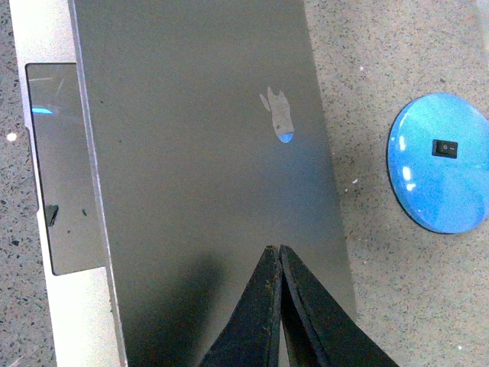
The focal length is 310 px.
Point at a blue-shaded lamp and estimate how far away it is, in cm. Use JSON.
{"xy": [438, 139], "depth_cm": 27.2}
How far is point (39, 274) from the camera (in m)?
0.188
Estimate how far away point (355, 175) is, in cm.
27.1
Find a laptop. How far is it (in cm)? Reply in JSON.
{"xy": [165, 254], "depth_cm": 9.5}
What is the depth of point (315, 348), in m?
0.066
